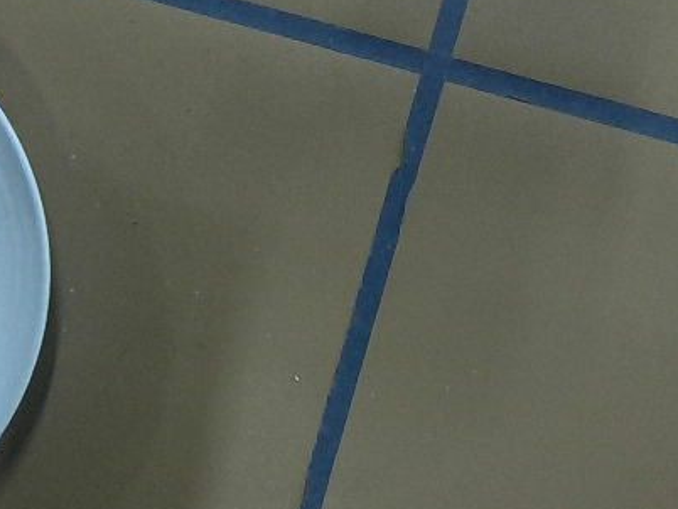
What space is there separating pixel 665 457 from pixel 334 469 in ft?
0.450

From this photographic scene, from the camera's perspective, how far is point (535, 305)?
12.96 inches

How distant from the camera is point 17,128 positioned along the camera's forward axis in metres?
0.316

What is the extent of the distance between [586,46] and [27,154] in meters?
0.235

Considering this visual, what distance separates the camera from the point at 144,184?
0.319m

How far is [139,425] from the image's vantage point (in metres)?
0.326

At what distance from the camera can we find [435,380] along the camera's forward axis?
0.330m

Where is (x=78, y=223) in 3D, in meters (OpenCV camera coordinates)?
(-0.109, -0.013, 0.319)

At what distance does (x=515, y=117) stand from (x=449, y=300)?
0.080 m

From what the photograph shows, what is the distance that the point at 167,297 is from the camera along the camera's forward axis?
12.72 inches

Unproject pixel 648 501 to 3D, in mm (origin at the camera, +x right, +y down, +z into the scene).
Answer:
(128, 102, 337)

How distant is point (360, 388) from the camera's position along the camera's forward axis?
0.329 meters

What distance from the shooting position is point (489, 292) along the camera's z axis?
12.92 inches

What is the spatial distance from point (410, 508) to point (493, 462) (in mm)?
39

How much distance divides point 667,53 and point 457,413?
0.171 metres

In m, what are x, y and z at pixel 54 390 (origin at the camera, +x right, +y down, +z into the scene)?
(-0.120, 0.057, 0.324)

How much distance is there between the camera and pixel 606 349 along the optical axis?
13.06 inches
